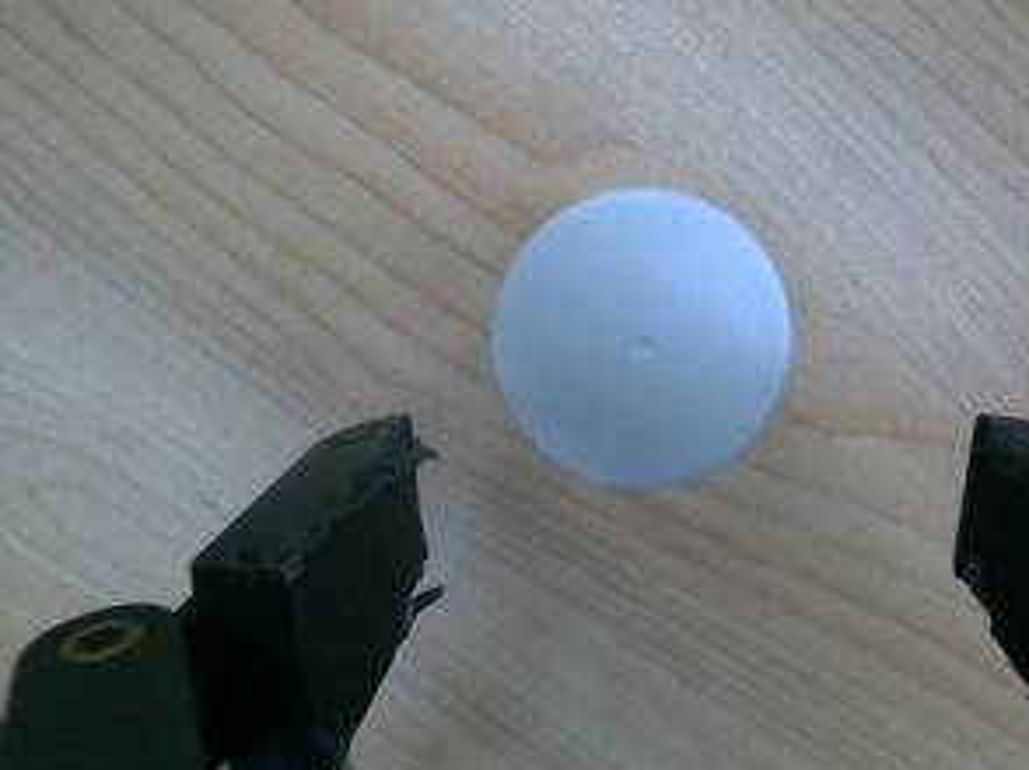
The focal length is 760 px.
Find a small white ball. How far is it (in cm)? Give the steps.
Position in the image: (642, 306)
Edge pixels: (495, 337), (789, 337)
Apparent span = 789 - 495 = 294 px
True span ≈ 3.9 cm
Depth = focal length * true span / apparent span = 760 * 3.9 / 294 = 10.1 cm
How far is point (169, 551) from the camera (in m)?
0.159
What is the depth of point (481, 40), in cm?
13.9
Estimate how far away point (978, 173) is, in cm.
14.9
